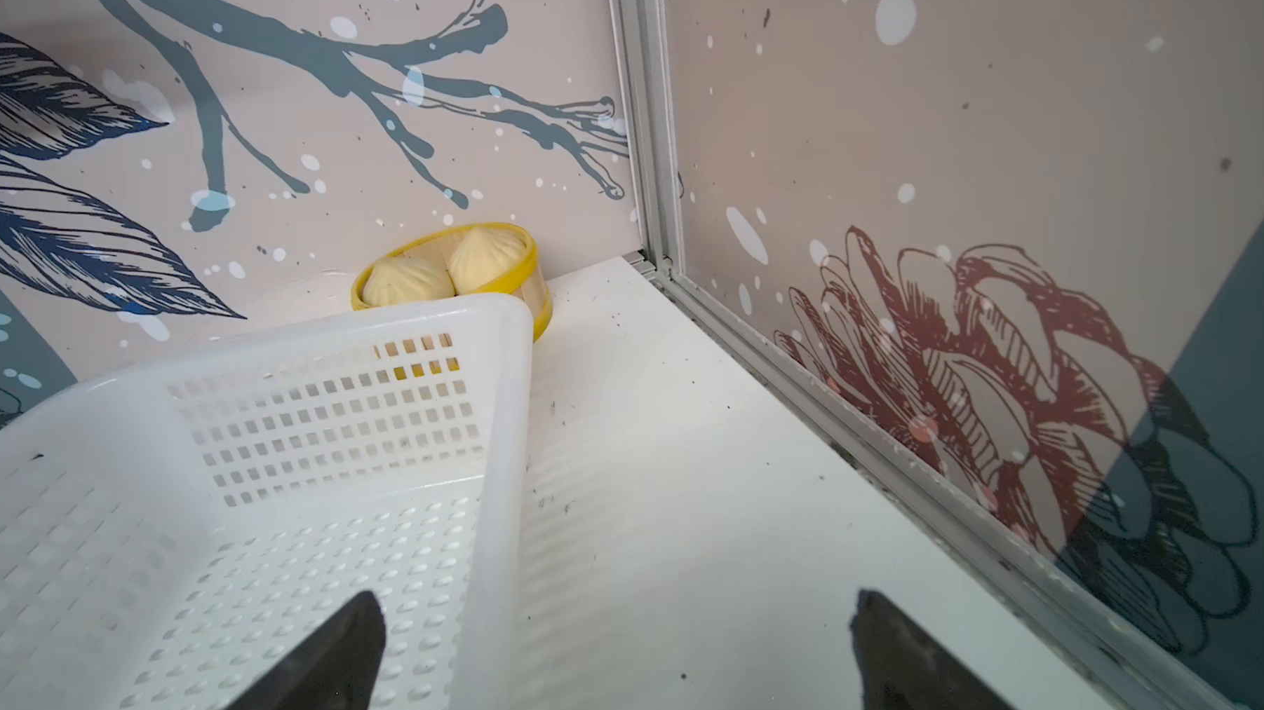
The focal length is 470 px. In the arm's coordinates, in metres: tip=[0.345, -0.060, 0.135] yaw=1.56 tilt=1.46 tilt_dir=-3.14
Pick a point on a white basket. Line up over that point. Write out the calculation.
White basket: pixel (345, 575)
Spot straight below the gripper: below the image
Offset right in the image ≈ -0.163 m
Offset up in the image ≈ 0.098 m
Image right, in the arm's axes = (cos(yaw), sin(yaw)) = (cos(1.56), sin(1.56)) = (0.011, 1.000)
Image up, in the arm's axes = (-sin(yaw), cos(yaw)) = (-1.000, 0.011)
Move = offset right * image right + offset up * image up = -0.163 * (0.011, 1.000) + 0.098 * (-1.000, 0.011) = (-0.100, -0.162) m
Target = tip + move = (0.345, -0.060) + (-0.100, -0.162) = (0.245, -0.222) m
Distance to move = sqrt((-0.100)^2 + (-0.162)^2) = 0.190 m
Lined up already (within 0.02 m)? 0.190 >= 0.02, so no
